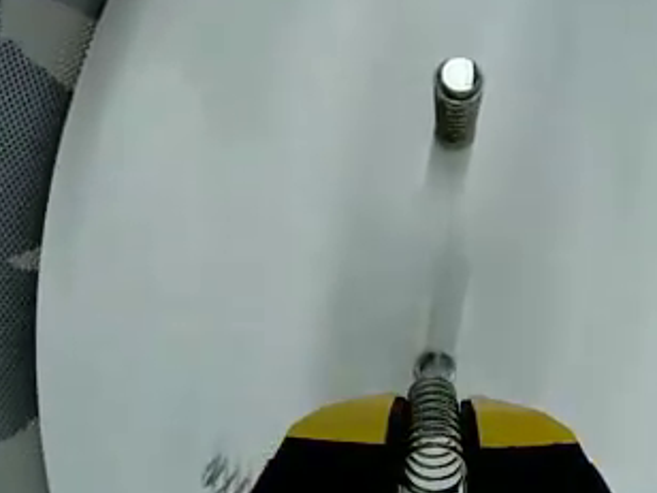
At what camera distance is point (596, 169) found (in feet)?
0.527

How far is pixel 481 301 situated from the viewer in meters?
0.170

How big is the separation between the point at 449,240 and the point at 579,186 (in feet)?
0.193

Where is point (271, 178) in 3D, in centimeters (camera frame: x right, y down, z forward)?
(-2.5, -2.9, 19.3)

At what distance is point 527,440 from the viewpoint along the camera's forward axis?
8.2 cm

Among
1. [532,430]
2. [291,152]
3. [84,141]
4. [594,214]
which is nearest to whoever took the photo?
[532,430]

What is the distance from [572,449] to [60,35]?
0.318 m

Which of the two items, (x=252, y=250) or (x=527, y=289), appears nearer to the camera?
(x=527, y=289)

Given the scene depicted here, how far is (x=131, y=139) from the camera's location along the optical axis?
0.701 feet

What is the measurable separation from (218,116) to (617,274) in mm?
189

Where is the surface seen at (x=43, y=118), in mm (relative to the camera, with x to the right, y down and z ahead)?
(-185, -73, 238)

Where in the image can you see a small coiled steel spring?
(436, 442)

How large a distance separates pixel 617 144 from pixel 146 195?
0.715 feet

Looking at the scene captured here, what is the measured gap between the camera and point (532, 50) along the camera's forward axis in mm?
169

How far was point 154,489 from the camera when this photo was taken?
0.666ft

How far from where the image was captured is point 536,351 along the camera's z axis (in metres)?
0.164

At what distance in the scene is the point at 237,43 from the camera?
0.202m

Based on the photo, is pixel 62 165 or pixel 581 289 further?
pixel 62 165
